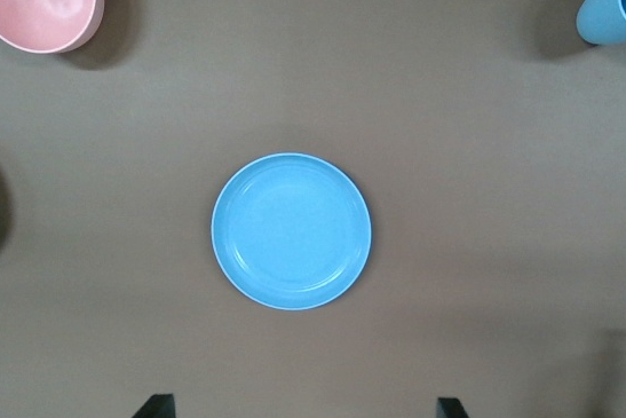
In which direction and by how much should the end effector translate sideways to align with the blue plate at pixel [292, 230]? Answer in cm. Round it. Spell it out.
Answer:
five centimetres left
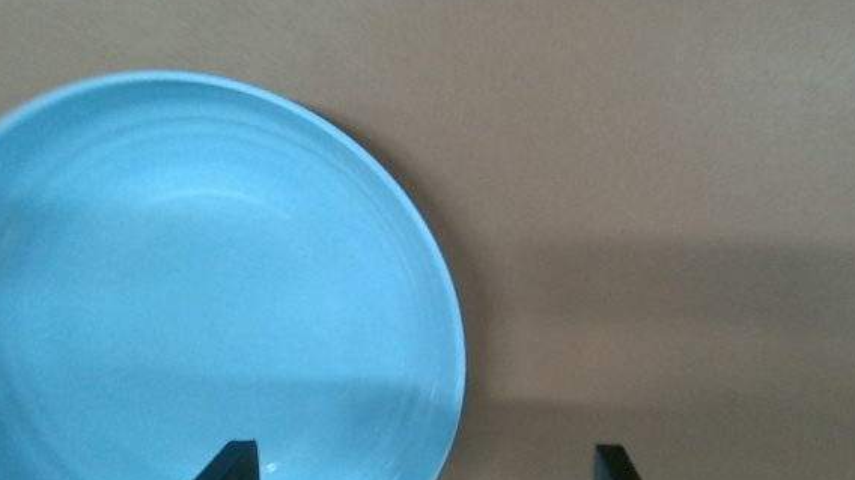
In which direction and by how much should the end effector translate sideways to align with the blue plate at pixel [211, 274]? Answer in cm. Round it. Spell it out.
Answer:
nine centimetres left
